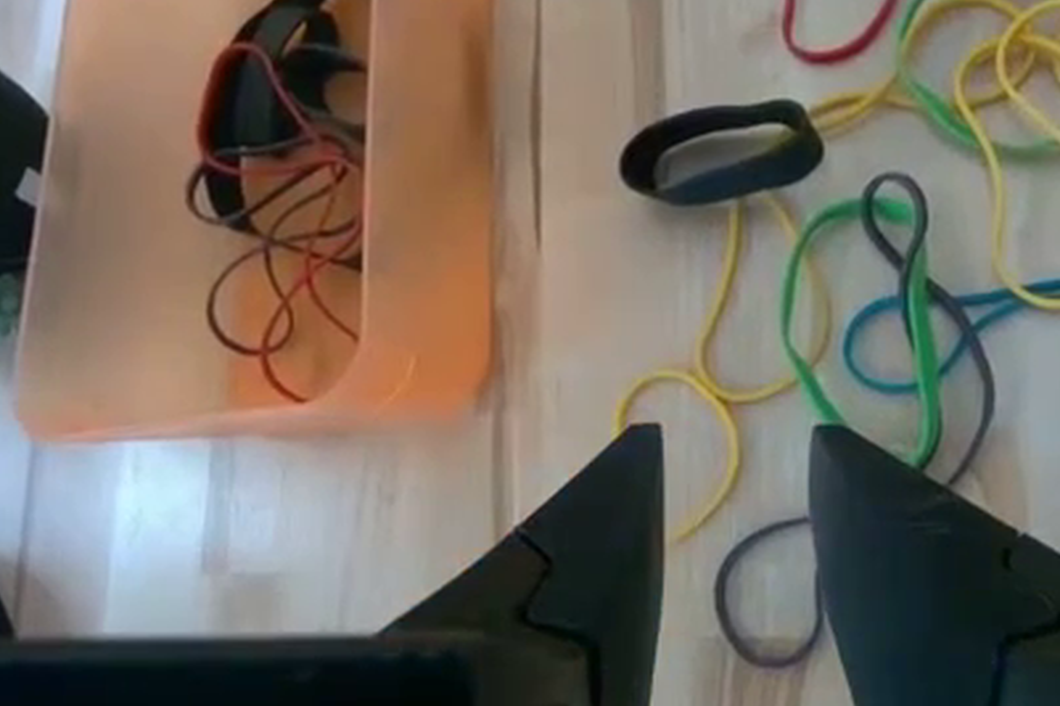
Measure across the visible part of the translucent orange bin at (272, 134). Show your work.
True size ~ 13.6 cm
Opposite edges: (51, 134), (490, 134)
Apparent size = 490 - 51 = 439 px
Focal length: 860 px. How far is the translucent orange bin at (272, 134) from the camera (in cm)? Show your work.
Distance = focal length * true size / apparent size = 860 * 13.6 / 439 = 26.6 cm
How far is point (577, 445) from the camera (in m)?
0.249
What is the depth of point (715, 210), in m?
0.249
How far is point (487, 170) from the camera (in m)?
0.279
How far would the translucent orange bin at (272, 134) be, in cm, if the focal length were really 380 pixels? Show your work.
Distance = focal length * true size / apparent size = 380 * 13.6 / 439 = 11.8 cm
